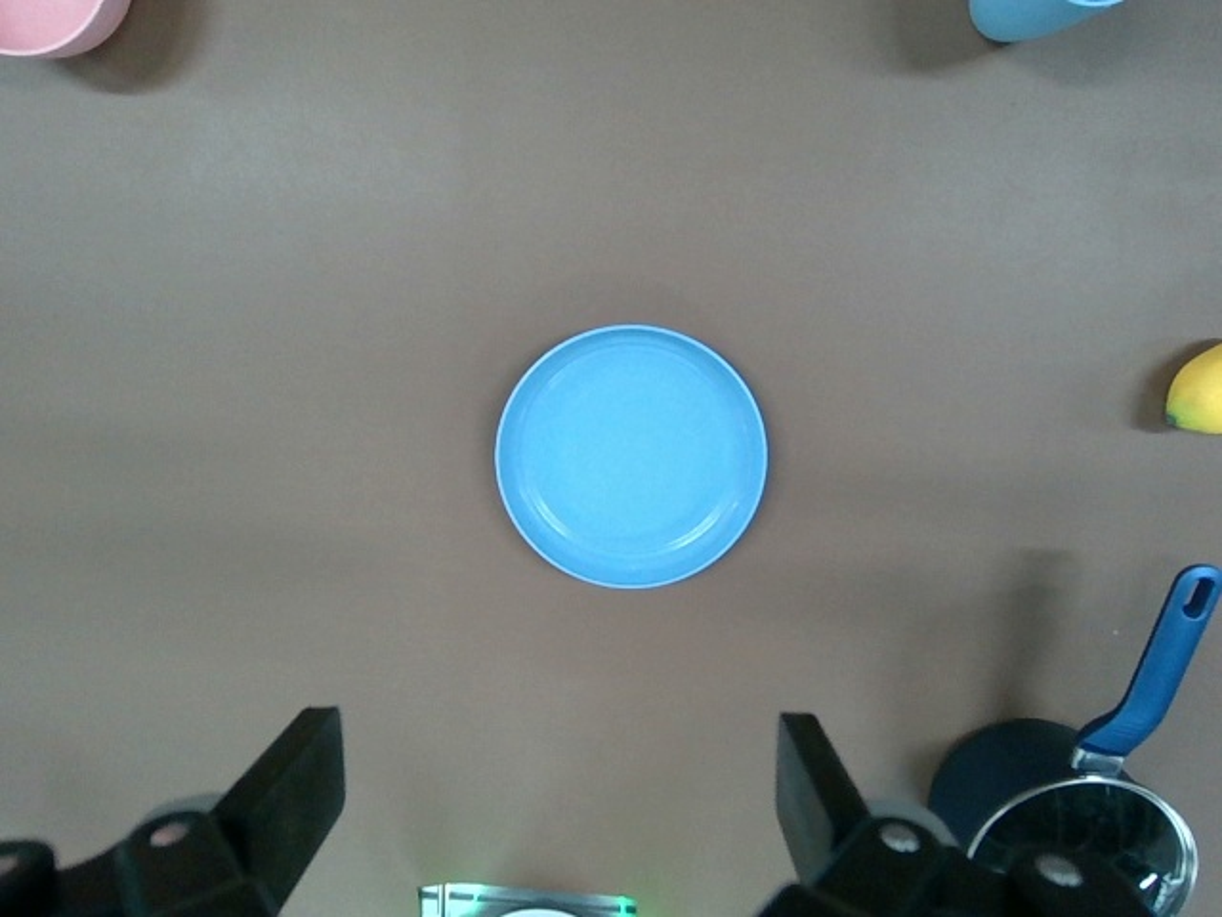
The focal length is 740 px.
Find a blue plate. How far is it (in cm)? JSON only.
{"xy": [631, 438], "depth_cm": 56.0}
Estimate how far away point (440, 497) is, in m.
0.581
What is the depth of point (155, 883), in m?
0.095
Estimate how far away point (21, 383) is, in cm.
56.5
